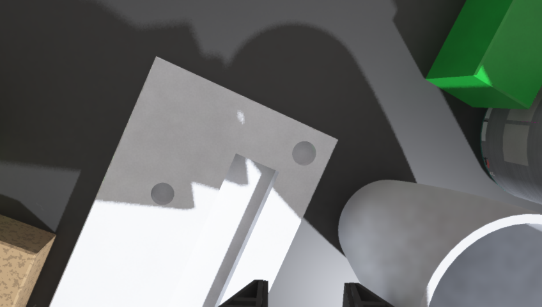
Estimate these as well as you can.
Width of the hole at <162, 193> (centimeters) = 0.9
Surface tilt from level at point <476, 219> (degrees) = 89
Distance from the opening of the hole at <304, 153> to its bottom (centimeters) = 0.6
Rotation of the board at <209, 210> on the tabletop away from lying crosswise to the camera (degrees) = 66
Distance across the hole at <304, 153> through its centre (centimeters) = 1.1
